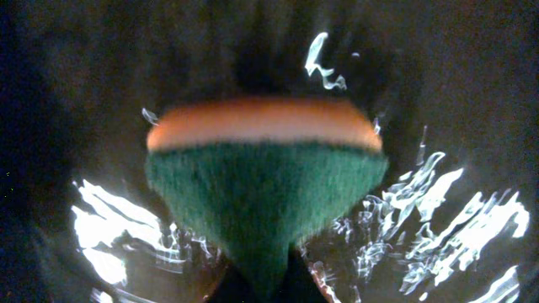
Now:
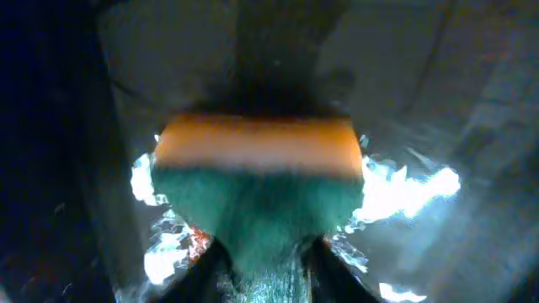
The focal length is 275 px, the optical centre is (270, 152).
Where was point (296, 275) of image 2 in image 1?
out of view
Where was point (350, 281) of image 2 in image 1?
on the gripper
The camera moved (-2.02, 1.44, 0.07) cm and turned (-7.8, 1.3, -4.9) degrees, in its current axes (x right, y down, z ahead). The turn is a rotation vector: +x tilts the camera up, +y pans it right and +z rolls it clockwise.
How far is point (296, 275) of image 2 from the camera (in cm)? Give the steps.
Same point in image 1: out of view, so can't triangulate
Depth ≈ 8.3 cm
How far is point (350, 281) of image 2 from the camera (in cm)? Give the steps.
Same point in image 1: it moves with the camera, so can't triangulate
Depth ≈ 6.2 cm
